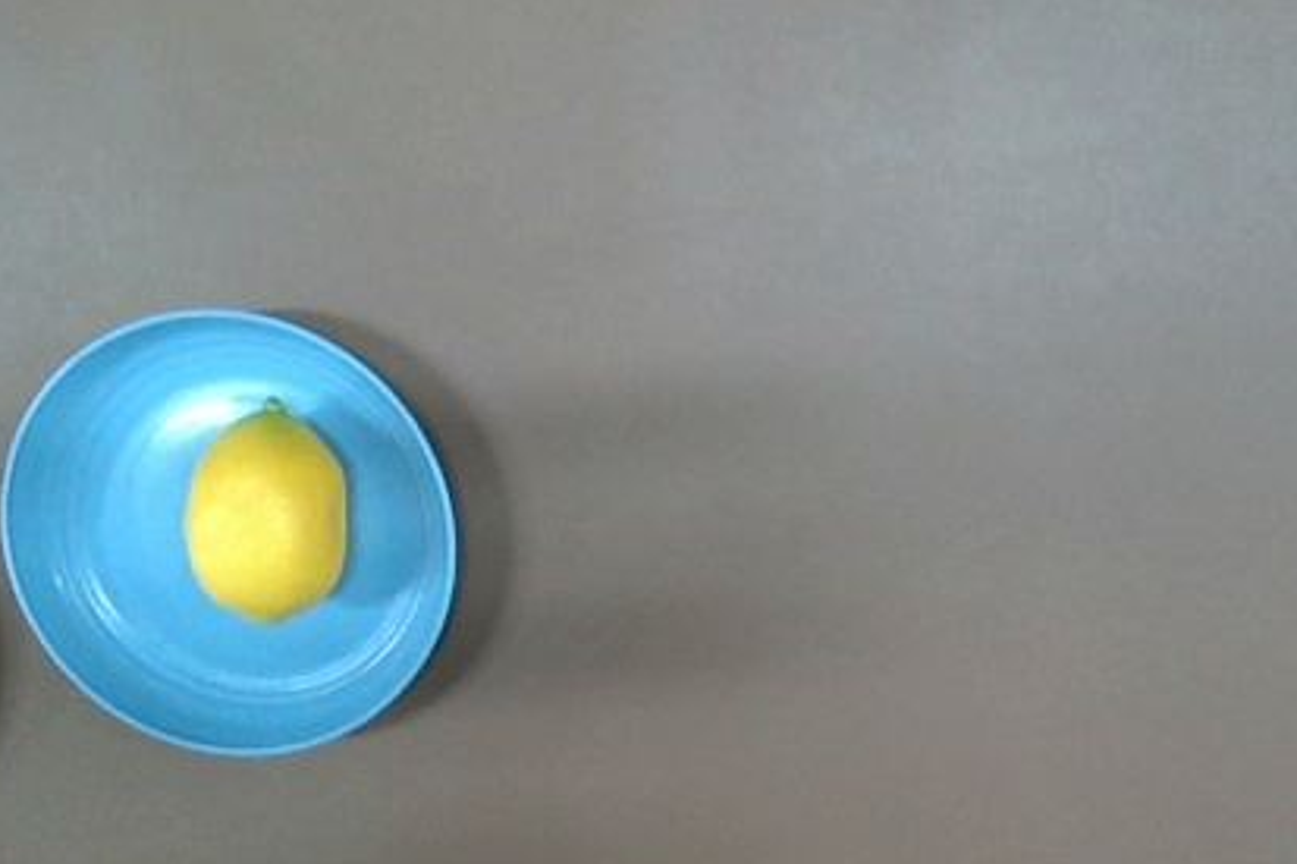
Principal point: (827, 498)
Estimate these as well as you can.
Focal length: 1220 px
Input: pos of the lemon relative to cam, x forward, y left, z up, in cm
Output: (48.6, 22.5, -0.7)
